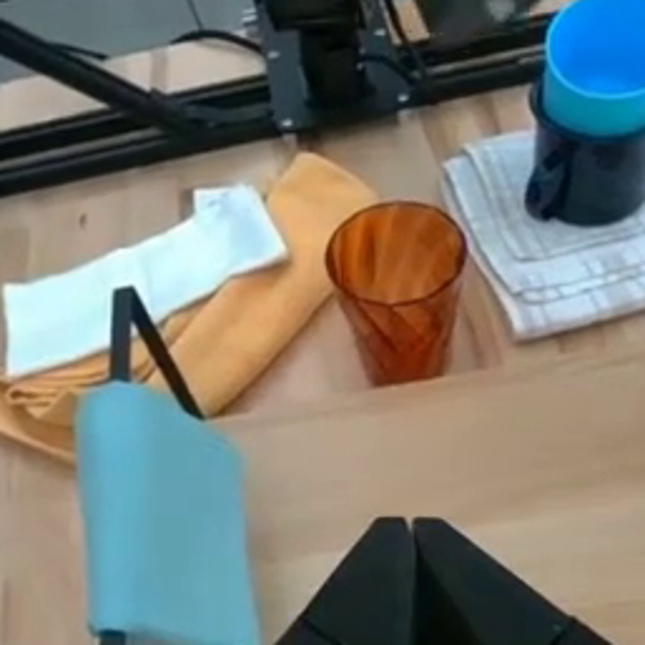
Calculate the distance from the black cup @ column 591, row 169 to the bright blue mug @ column 613, row 41. Answer: 8.5 cm
What's the span of the amber cup @ column 395, row 252 along its longest direction? Answer: 12.2 cm
In the actual world, the amber cup @ column 395, row 252 is how far from the white cloth @ column 224, row 244? Answer: 18.5 cm
